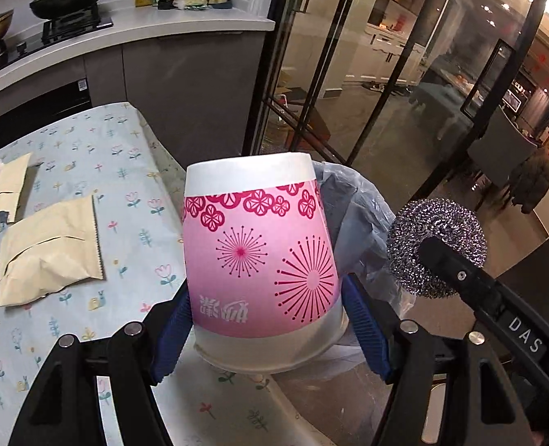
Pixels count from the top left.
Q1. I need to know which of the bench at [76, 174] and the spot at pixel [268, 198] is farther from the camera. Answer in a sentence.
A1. Between the bench at [76, 174] and the spot at pixel [268, 198], the one lying at greater depth is the bench at [76, 174].

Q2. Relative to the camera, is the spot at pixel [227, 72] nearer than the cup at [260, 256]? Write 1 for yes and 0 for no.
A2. 0

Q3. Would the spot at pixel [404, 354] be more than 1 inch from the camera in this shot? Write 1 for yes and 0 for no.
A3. 1

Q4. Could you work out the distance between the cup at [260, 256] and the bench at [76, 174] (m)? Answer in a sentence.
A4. As the crow flies, the cup at [260, 256] to the bench at [76, 174] is 0.301 metres.

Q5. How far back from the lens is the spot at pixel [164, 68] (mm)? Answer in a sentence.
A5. Seen from the camera, the spot at pixel [164, 68] lies at a depth of 625 millimetres.

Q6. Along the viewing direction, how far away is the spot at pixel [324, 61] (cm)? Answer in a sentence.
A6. From the viewpoint of this photo, the spot at pixel [324, 61] is 67.9 centimetres away.

